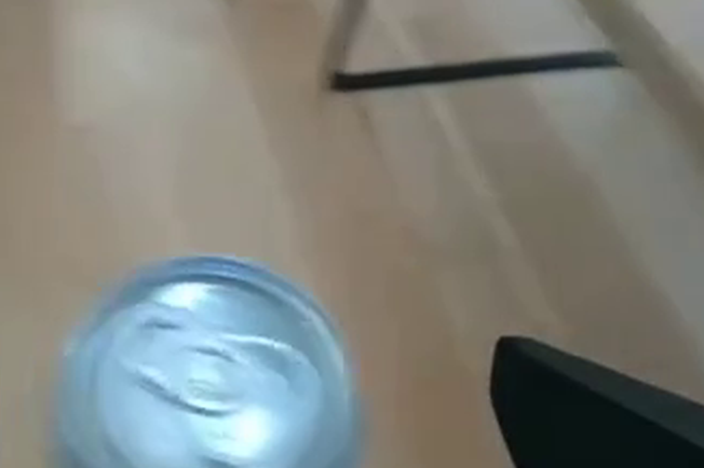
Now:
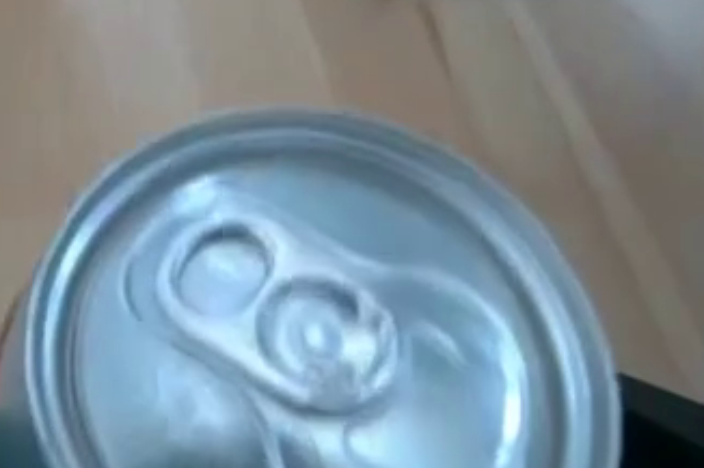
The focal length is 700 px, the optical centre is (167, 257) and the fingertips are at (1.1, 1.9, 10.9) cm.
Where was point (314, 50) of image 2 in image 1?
[269, 146]
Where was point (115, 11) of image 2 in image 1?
[112, 128]
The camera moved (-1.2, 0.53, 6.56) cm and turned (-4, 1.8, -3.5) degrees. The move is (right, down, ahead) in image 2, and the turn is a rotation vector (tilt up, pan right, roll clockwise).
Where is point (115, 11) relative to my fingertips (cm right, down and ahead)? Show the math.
In image 1: (112, 128)
Lens distortion: small
Without the rotation = (112, 128) rotated by (4, -1.8, 3.5) degrees = (98, 72)
Disparity in y = 72 − 11 = 61 px
Pixels from centre = 72 − 257 = -185 px
Depth = (focal length × move down − pixels from centre × move ahead) ÷ disparity = (700 × 0.53 − (-185) × 6.56) ÷ 61 = (371 − (-1213.6)) ÷ 61 = 1584.6 ÷ 61 = 26.0 cm
Right of the camera = (x − centre x) × depth ÷ focal length = (115 − 167) × 26.0 ÷ 700 = -1.9 cm
Down from the camera = (y − centre y) × depth ÷ focal length = (11 − 257) × 26.0 ÷ 700 = -9.1 cm
From the fingertips = (right, down, depth) − fingertips = (-1.9, -9.1, 26.0) − (1.1, 1.9, 10.9) = (-3.0, -11.0, 15.1) cm
Would the fingertips close on that exact spot? no
